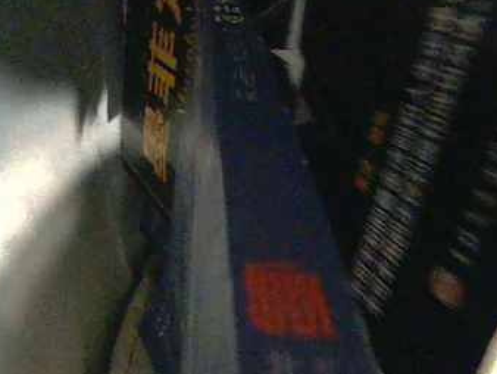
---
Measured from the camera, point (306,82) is 13.0 centimetres away.
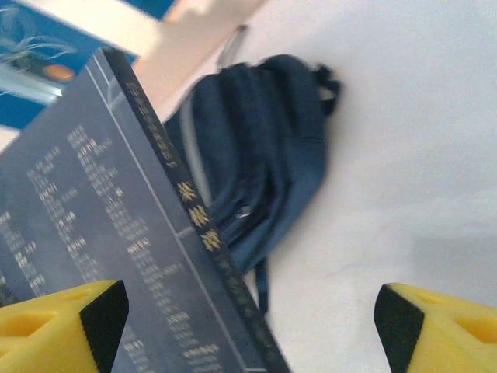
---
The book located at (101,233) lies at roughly 11.5 centimetres from the camera.
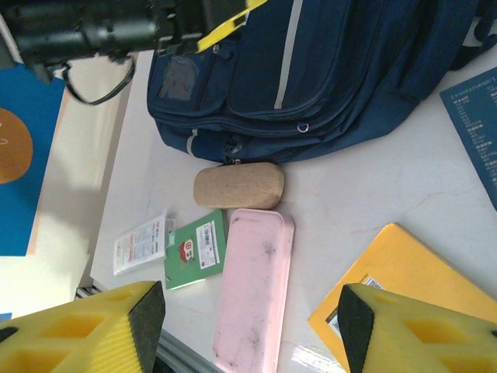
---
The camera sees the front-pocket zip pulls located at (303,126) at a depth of 33.8 centimetres.
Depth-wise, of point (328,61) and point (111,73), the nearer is point (328,61).
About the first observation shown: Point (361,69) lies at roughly 11.5 centimetres from the camera.
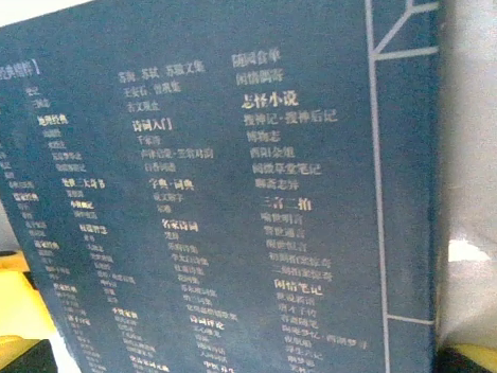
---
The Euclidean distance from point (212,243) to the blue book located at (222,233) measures 0.5 centimetres.
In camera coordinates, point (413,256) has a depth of 7.5 centimetres.
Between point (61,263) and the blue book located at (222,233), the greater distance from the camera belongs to point (61,263).
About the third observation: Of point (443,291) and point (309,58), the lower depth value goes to point (443,291).
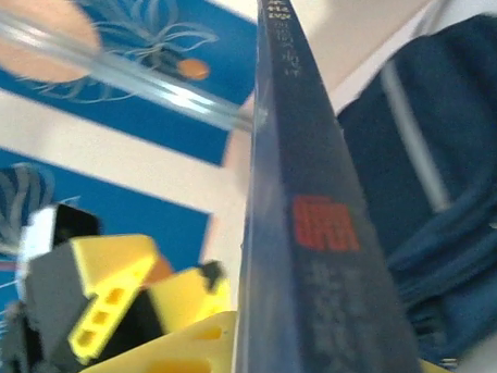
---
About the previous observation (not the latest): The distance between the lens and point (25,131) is 11.3 centimetres.
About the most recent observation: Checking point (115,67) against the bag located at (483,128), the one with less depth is the bag located at (483,128).
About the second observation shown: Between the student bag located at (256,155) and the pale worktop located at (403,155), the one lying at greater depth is the student bag.
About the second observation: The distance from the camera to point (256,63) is 54.0 centimetres.
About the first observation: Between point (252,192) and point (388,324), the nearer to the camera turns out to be point (252,192).
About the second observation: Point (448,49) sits 28.3 centimetres from the camera.
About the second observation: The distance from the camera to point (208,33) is 64.0 centimetres.
